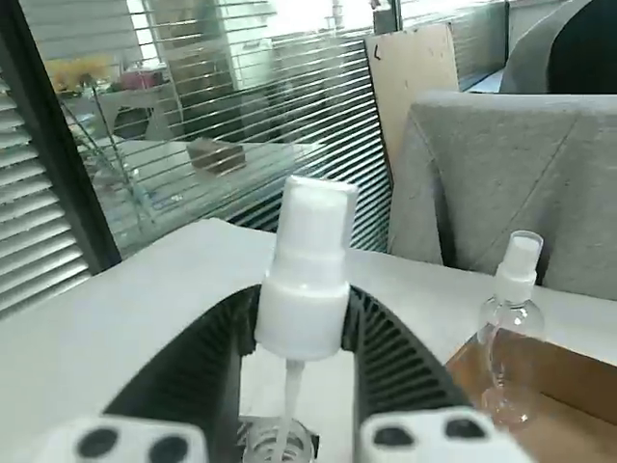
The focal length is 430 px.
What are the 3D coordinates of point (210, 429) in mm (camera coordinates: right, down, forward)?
(-19, 35, 78)

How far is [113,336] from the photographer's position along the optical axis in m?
0.507

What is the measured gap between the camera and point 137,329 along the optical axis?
0.511 meters

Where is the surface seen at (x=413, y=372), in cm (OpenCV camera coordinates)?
(2.0, 3.0, 9.2)

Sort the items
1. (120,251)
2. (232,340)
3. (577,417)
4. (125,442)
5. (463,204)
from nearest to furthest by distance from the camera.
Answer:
1. (125,442)
2. (232,340)
3. (577,417)
4. (463,204)
5. (120,251)

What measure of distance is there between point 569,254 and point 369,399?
0.443 m

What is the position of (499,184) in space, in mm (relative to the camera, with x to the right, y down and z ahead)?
(198, -51, 474)

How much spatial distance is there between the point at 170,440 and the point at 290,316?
0.172 ft

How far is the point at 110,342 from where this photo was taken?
496mm

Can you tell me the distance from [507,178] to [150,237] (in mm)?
620

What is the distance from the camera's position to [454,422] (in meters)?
0.078

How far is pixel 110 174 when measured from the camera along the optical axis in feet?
2.421

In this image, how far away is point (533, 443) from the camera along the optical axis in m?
0.318

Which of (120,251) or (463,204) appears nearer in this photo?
(463,204)

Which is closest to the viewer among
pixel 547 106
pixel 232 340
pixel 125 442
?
pixel 125 442

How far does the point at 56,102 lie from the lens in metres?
0.613

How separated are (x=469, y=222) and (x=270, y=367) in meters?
0.287

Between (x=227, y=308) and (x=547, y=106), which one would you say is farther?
(x=547, y=106)

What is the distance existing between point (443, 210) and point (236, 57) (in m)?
0.567

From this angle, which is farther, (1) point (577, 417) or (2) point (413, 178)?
(2) point (413, 178)

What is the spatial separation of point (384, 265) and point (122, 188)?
482 millimetres

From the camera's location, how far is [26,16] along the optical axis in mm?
613

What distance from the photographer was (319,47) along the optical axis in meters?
1.051
